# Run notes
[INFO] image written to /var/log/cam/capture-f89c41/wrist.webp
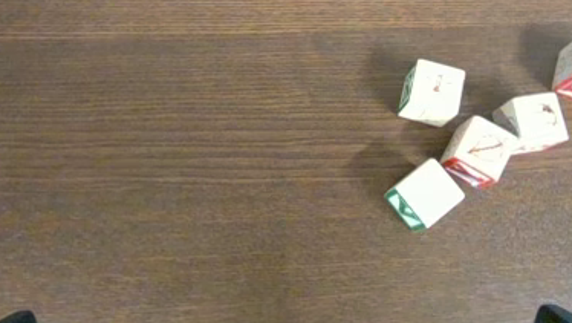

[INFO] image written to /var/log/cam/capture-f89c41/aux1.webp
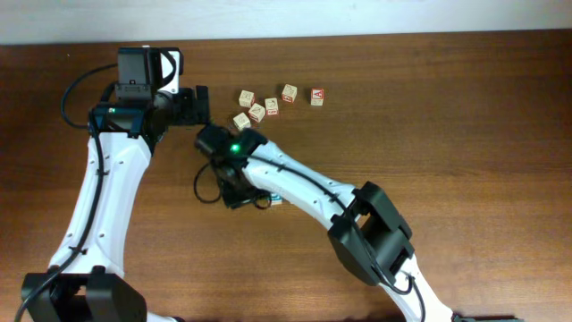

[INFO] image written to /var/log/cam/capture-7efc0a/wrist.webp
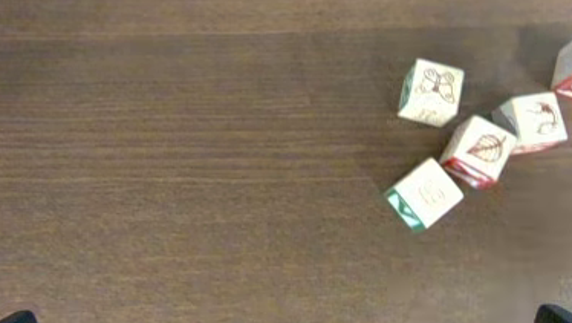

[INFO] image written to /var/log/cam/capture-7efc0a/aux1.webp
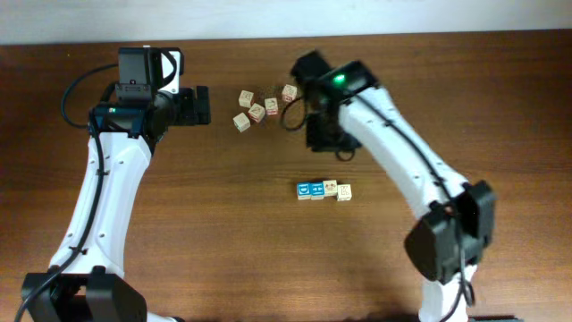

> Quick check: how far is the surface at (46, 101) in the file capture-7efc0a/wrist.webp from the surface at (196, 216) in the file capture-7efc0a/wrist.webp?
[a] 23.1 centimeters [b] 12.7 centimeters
b
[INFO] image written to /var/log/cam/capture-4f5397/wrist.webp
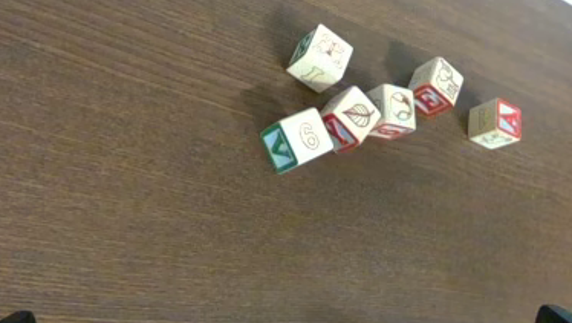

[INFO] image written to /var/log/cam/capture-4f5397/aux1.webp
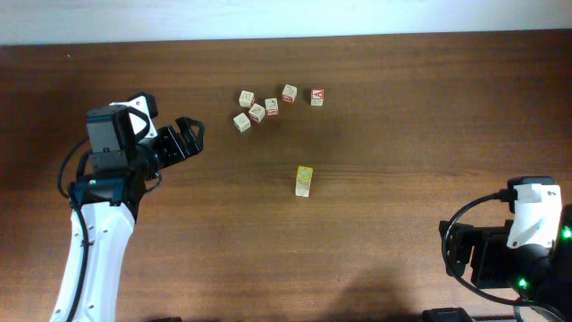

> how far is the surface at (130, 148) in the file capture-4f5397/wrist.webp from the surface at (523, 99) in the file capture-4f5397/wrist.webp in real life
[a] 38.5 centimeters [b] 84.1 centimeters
a
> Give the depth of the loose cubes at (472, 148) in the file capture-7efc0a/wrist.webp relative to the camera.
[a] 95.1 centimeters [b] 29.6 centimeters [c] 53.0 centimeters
b
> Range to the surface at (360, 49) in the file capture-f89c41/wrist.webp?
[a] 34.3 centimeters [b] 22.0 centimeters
a
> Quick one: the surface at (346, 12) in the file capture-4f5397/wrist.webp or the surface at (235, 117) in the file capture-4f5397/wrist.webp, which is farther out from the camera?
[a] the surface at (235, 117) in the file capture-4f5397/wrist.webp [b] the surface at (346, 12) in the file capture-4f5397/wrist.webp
b
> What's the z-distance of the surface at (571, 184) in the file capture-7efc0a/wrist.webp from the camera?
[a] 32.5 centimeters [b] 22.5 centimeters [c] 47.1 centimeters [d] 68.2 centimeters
a
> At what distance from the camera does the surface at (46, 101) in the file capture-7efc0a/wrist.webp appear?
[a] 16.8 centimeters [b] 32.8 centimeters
b
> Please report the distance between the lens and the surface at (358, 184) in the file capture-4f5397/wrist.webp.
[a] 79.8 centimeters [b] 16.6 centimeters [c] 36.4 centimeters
c
